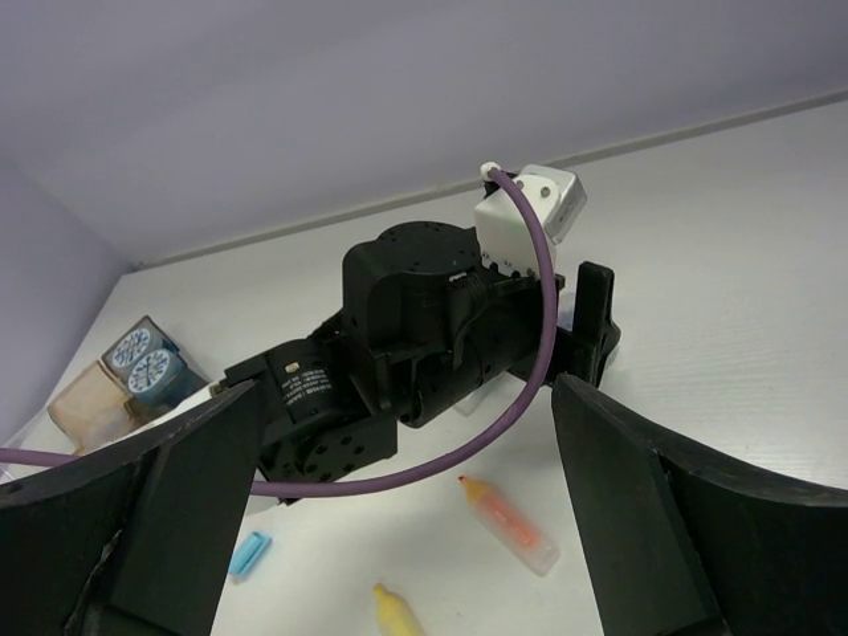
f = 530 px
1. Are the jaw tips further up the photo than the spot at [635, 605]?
Yes.
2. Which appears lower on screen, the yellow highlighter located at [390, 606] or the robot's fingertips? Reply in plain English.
The yellow highlighter located at [390, 606] is lower in the image.
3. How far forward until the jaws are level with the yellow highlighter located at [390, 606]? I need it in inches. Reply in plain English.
The axial distance from the jaws to the yellow highlighter located at [390, 606] is 0.4 in.
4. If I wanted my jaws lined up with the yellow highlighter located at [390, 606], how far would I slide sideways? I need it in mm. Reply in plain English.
The left/right displacement of the yellow highlighter located at [390, 606] relative to the tool tip is 24 mm left.
